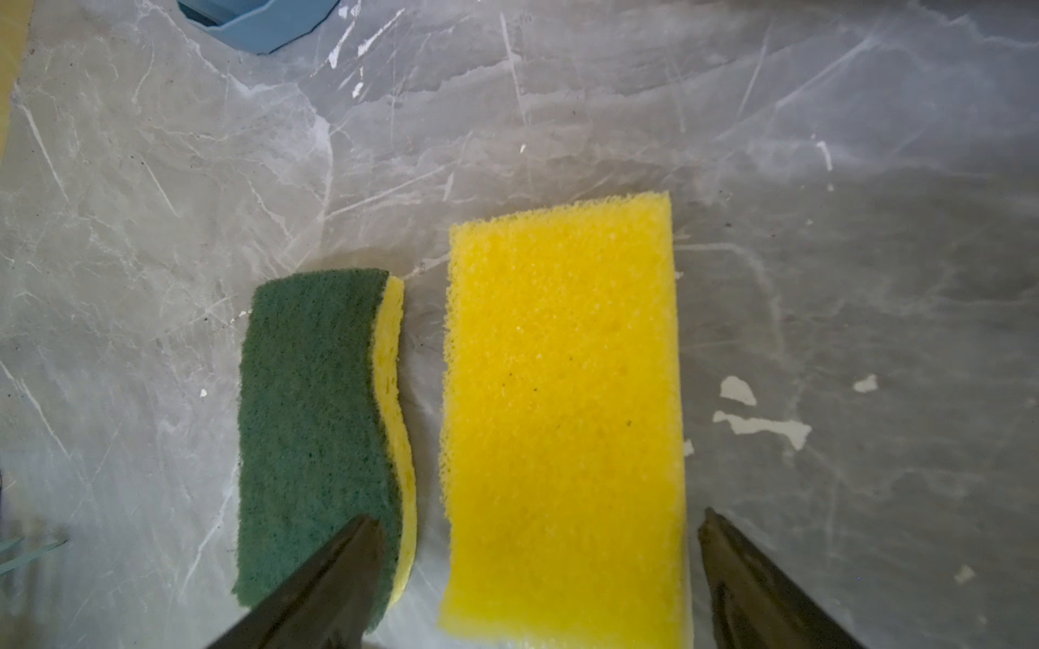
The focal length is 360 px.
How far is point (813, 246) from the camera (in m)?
0.103
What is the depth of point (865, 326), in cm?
9.7
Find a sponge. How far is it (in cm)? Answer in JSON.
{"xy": [326, 449], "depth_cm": 12.2}
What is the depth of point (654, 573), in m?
0.090
